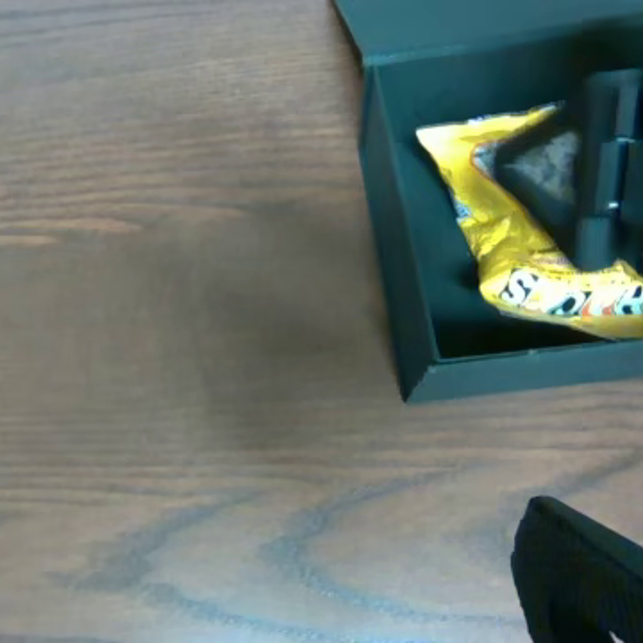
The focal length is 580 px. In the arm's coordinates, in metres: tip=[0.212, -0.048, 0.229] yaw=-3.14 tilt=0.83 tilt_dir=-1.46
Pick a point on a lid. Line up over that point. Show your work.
Lid: at (400, 29)
Going straight down, the gripper lands at: (288, 540)
Error right in the image ≈ 0.088 m
Error up in the image ≈ 0.350 m
Image right, in the arm's axes = (cos(yaw), sin(yaw)) = (cos(-3.14), sin(-3.14)) = (-1.000, -0.002)
Image up, in the arm's axes = (-sin(yaw), cos(yaw)) = (0.002, -1.000)
Move = error right · image right + error up · image up = 0.088 · (-1.000, -0.002) + 0.350 · (0.002, -1.000) = (-0.087, -0.350) m
Goal = tip + move = (0.212, -0.048) + (-0.087, -0.350) = (0.125, -0.398) m
Length of the move = √((-0.087)² + (-0.350)²) = 0.361 m
Lined up before the move (within 0.02 m)? 0.361 ≥ 0.02, so no
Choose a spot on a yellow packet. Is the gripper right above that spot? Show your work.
Yellow packet: at (606, 302)
Going straight down, the gripper lands at: (288, 540)
Error right in the image ≈ 0.165 m
Error up in the image ≈ 0.115 m
Image right, in the arm's axes = (cos(yaw), sin(yaw)) = (cos(-3.14), sin(-3.14)) = (-1.000, -0.002)
Image up, in the arm's axes = (-sin(yaw), cos(yaw)) = (0.002, -1.000)
Move = error right · image right + error up · image up = 0.165 · (-1.000, -0.002) + 0.115 · (0.002, -1.000) = (-0.165, -0.115) m
Goal = tip + move = (0.212, -0.048) + (-0.165, -0.115) = (0.047, -0.163) m
Length of the move = √((-0.165)² + (-0.115)²) = 0.201 m
Lined up (within 0.02 m)? 0.201 ≥ 0.02, so no
